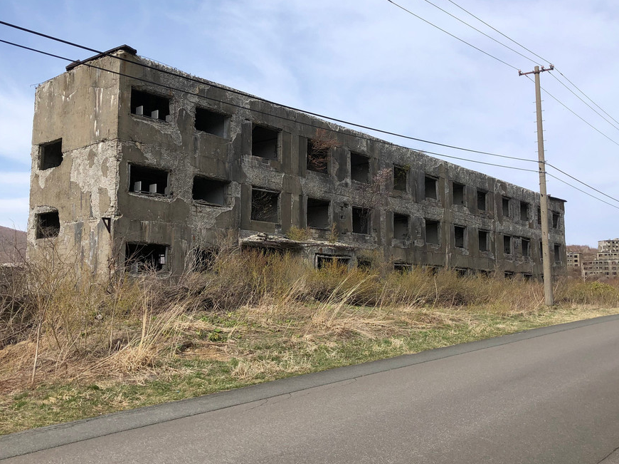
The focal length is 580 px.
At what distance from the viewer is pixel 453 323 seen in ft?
55.8

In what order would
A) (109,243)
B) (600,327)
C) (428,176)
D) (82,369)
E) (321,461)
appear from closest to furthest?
(321,461)
(82,369)
(600,327)
(109,243)
(428,176)

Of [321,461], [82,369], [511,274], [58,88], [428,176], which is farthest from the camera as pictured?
[511,274]

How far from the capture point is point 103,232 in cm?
2203

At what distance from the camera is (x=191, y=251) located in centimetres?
2081

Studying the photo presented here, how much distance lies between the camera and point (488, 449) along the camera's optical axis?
16.5 ft

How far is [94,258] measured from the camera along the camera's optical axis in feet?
72.9

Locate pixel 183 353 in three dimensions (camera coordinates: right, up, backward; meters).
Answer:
(-2.19, -2.11, -10.19)

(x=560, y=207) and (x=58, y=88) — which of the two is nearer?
(x=58, y=88)

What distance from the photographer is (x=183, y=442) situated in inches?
207

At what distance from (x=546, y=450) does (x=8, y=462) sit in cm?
449

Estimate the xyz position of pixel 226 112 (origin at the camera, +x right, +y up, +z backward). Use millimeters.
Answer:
(-3650, 5243, -25613)

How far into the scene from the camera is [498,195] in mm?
42740

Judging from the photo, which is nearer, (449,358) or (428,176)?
(449,358)

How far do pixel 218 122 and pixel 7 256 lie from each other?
17.3 meters

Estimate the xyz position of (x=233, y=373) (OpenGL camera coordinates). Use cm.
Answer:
(-118, -217, -901)

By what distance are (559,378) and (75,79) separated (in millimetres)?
22613

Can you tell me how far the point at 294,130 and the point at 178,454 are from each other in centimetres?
2459

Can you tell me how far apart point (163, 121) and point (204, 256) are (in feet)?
19.0

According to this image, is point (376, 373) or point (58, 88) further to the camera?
point (58, 88)

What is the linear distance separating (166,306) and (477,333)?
26.0 ft

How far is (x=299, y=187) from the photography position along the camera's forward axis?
28.5 meters

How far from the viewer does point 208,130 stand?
88.8 ft
